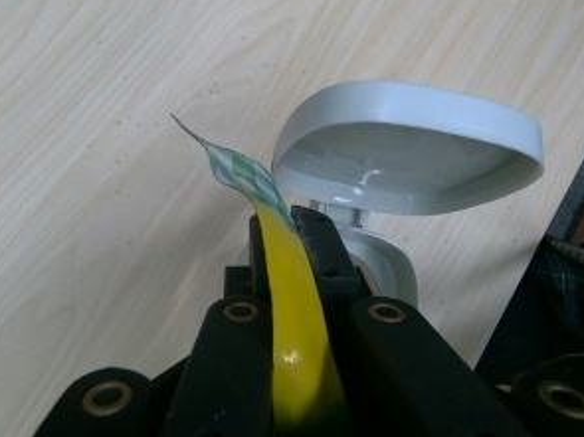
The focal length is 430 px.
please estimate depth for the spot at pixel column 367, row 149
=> 14.6 centimeters or so.
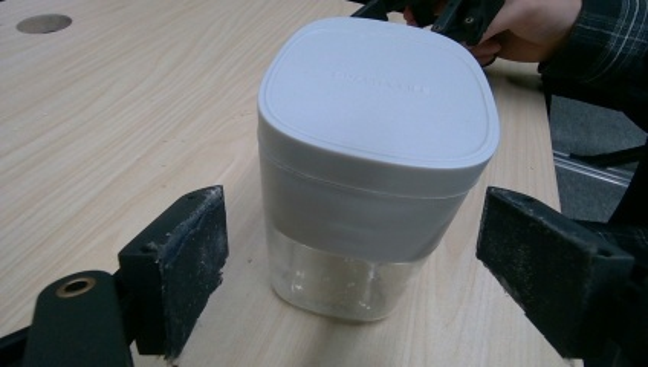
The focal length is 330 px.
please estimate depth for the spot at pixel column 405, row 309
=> 17.5 centimeters or so.
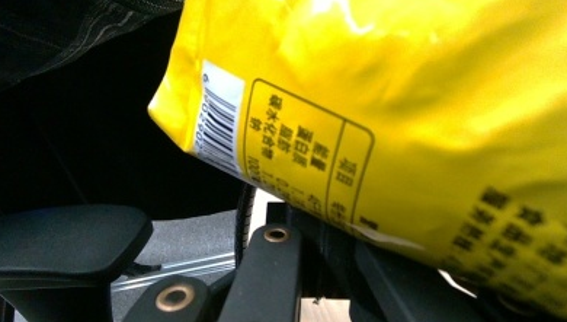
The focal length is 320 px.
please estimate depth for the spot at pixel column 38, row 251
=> 26.8 centimeters or so.
